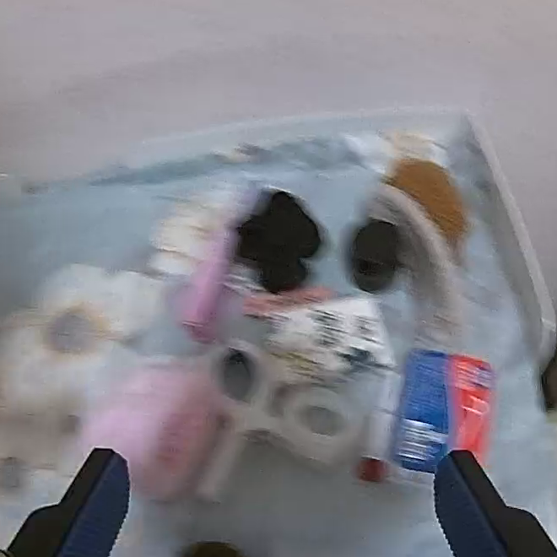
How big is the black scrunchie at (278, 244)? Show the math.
True span ≈ 5.3 cm
Edges: (255, 277), (305, 207)
Span in the image = √((305 − 255)² + (277 − 207)²) = 86 px
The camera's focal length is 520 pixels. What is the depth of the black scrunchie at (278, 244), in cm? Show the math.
Distance from the camera = focal length × true span ÷ span in the image = 520 × 5.3 ÷ 86 = 32.0 cm
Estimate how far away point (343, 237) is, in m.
0.337
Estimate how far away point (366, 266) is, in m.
0.303
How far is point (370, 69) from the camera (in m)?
0.318
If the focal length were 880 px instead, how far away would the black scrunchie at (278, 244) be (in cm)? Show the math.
Distance from the camera = focal length × true span ÷ span in the image = 880 × 5.3 ÷ 86 = 54.2 cm
